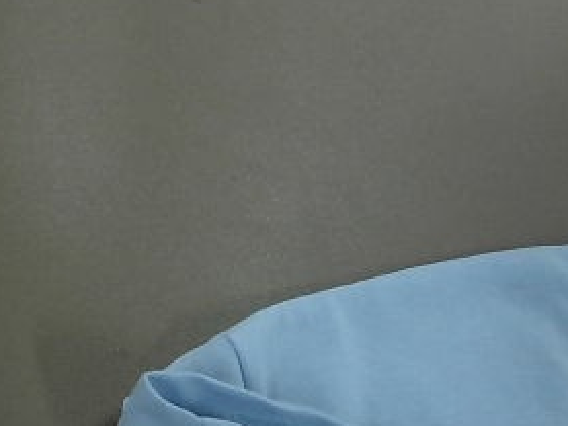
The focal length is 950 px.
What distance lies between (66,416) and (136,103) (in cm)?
10.4

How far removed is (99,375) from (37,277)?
3.1 cm

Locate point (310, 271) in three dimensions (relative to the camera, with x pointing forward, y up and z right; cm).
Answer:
(29.0, -1.8, 0.8)

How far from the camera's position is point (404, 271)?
30.4 cm

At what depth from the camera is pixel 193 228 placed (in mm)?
279

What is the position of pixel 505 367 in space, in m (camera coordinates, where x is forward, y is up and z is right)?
(0.302, -0.047, 0.067)

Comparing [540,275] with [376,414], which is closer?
[376,414]

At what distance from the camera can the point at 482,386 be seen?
0.295 m

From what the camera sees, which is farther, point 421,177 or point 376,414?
point 421,177

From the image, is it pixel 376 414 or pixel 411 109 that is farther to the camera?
pixel 411 109

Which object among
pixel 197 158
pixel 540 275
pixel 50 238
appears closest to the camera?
pixel 50 238

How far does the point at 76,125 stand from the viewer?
278 mm

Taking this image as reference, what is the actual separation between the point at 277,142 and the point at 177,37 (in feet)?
0.157

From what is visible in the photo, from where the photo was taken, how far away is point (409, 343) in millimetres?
291

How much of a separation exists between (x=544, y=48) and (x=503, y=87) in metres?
0.035

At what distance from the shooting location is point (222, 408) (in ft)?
0.809

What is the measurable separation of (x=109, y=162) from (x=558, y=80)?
193mm

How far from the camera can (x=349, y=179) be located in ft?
1.031

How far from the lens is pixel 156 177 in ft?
0.924

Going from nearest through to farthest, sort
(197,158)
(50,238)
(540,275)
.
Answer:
(50,238)
(197,158)
(540,275)

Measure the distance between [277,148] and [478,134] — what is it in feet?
0.272

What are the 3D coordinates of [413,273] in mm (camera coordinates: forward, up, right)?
(305, -19, 40)

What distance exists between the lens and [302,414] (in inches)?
9.63
